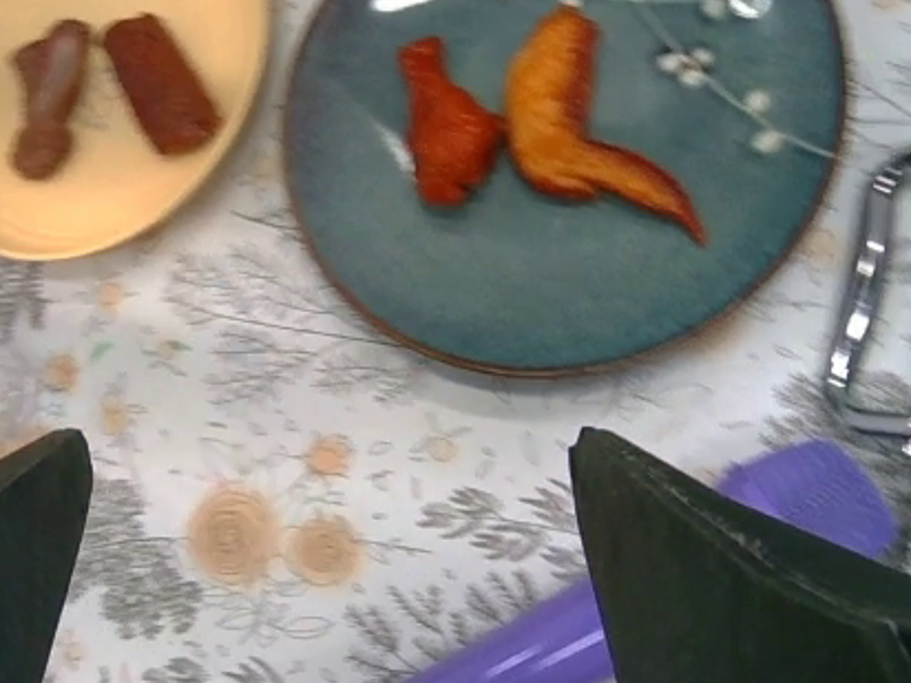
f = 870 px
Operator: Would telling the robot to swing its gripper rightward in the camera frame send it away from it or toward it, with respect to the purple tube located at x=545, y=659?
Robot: Toward it.
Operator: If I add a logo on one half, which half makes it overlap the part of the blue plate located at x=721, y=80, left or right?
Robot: Right.
